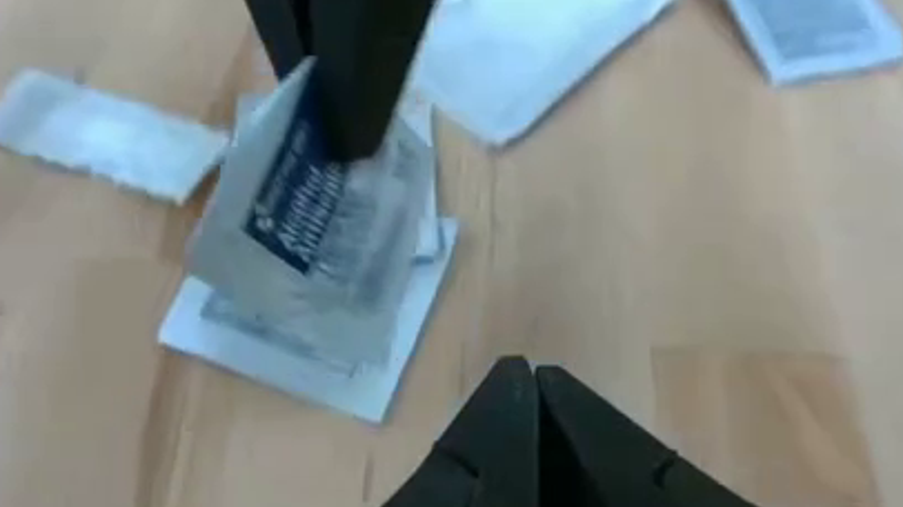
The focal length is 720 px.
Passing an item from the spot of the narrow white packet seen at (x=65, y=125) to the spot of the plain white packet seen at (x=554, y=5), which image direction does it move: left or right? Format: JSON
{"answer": "right"}
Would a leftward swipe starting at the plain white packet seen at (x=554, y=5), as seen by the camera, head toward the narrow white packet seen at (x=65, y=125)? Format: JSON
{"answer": "yes"}
